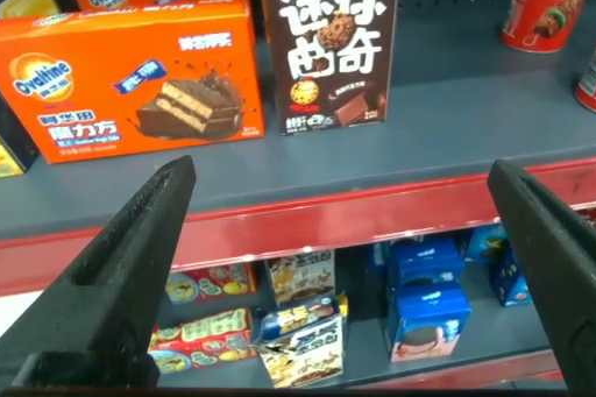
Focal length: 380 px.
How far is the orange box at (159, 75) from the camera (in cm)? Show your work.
True size ≈ 18.5 cm
Endpoints: (3, 94), (254, 64)
Size in the image = √((254 − 3)² + (94 − 64)²) = 253 px
Depth = focal length × true size / size in the image = 380 × 18.5 / 253 = 27.8 cm
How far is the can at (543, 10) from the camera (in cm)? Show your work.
True size ≈ 6.9 cm
Endpoints: (511, 2), (576, 19)
Size in the image = √((576 − 511)² + (19 − 2)²) = 67 px
Depth = focal length × true size / size in the image = 380 × 6.9 / 67 = 39.1 cm
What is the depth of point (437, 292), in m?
0.57
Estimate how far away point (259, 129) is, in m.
0.33
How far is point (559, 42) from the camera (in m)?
0.43
